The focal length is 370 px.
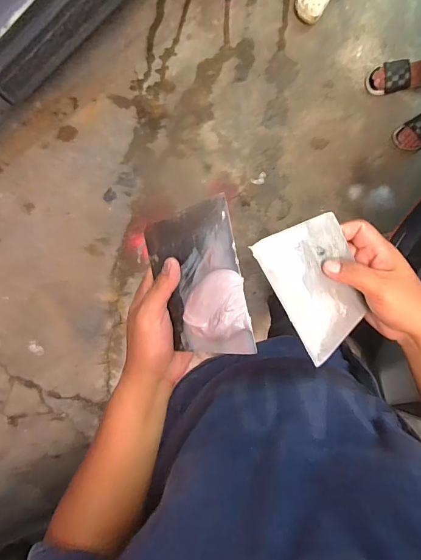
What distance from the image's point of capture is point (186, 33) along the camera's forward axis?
60.71 inches

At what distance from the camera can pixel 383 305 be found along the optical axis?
1.196ft

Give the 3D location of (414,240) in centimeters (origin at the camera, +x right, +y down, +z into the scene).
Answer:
(51.0, -9.8, 93.6)

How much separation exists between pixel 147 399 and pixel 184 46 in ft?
5.24

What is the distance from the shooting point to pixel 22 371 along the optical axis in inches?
60.14

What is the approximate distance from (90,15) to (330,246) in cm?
120.1

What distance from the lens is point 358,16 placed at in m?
1.54

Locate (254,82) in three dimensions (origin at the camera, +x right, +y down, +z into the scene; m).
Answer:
(0.180, -0.804, 1.523)

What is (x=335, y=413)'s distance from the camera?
0.38m

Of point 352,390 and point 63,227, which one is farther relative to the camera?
point 63,227

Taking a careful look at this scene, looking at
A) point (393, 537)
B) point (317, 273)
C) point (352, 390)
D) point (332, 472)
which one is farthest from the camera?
point (352, 390)

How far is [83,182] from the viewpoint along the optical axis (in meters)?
1.58

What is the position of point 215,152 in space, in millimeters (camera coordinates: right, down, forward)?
(21, -508, 1484)

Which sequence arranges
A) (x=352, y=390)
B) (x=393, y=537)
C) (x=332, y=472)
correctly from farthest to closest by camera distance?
1. (x=352, y=390)
2. (x=332, y=472)
3. (x=393, y=537)

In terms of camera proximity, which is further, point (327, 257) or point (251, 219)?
point (251, 219)

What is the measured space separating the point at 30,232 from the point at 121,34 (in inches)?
35.22

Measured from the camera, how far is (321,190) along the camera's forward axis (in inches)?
58.00

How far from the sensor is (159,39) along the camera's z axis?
155.4cm

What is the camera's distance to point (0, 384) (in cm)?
152.4

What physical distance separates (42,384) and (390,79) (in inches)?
72.88

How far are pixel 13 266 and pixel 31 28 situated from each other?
86.5 cm

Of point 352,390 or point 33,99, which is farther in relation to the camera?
point 33,99

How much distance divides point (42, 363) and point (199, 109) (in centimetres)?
123.7
